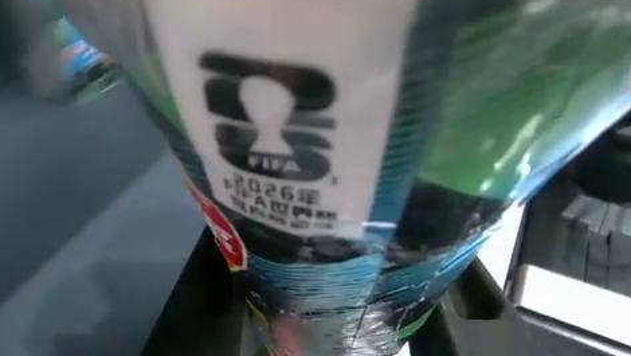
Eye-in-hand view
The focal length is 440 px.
The point at (595, 261) appears at a camera distance of 458 mm.
The point at (78, 344) sits 229 mm from the camera.
The real-world distance between the point at (3, 11) and the point at (78, 344) is approximately 251 mm.
The point at (128, 173) is at a depth of 311 mm.
From the lens, the point at (0, 288) is about 239 mm away.
The z-distance from the camera to the point at (65, 106) is 341 mm.
